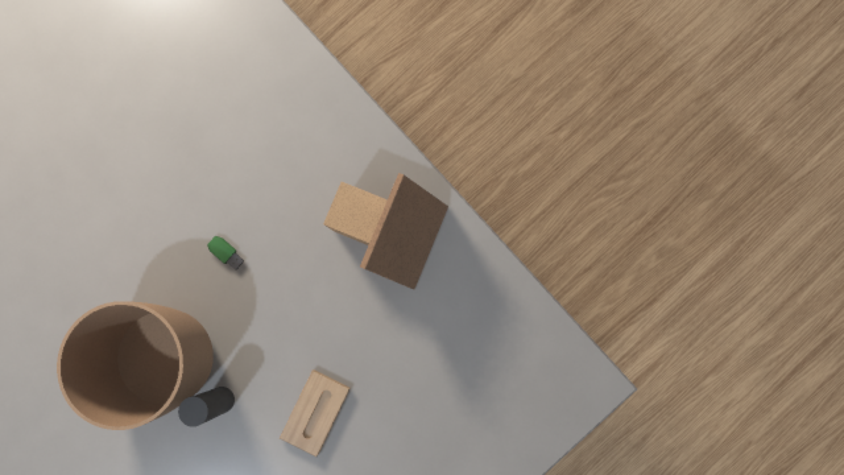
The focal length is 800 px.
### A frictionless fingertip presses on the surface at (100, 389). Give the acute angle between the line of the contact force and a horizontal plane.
4°

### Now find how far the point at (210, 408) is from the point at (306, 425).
10.6 centimeters

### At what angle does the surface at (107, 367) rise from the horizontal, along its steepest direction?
85°

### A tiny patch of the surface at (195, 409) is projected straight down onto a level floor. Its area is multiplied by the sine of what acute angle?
90°

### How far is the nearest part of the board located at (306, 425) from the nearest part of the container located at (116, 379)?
8.7 centimeters

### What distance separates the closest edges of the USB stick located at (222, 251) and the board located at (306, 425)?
12.3 centimeters

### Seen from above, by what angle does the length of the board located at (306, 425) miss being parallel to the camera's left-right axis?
64°

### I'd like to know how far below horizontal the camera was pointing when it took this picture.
85°

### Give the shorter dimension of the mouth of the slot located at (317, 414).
1.0 centimeters

